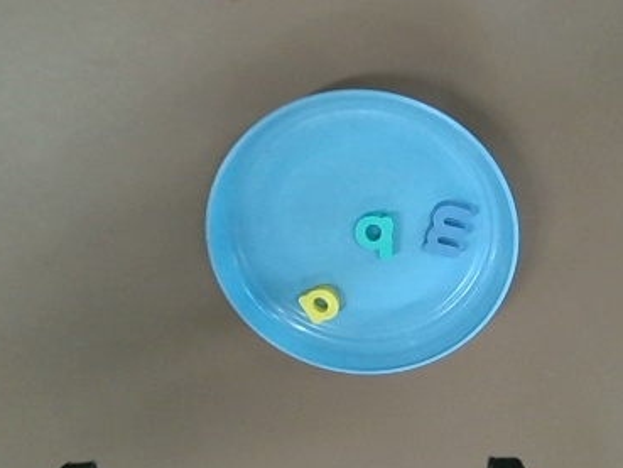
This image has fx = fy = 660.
the spot at x=250, y=462 z-depth: 53 centimeters
the spot at x=340, y=78 depth: 39 centimeters
distance between the spot at x=360, y=93 and the spot at x=151, y=68: 13 centimeters
distance the spot at x=340, y=78 to the spot at x=238, y=232: 12 centimeters
